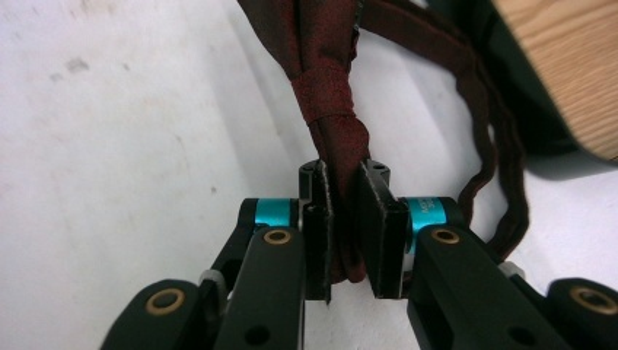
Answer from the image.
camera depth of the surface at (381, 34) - 0.144 metres.
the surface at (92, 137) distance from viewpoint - 0.130 metres.
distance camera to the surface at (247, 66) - 0.141 metres.
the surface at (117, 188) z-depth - 0.126 metres.
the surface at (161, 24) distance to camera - 0.144 metres.
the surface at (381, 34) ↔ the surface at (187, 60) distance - 0.088 metres.
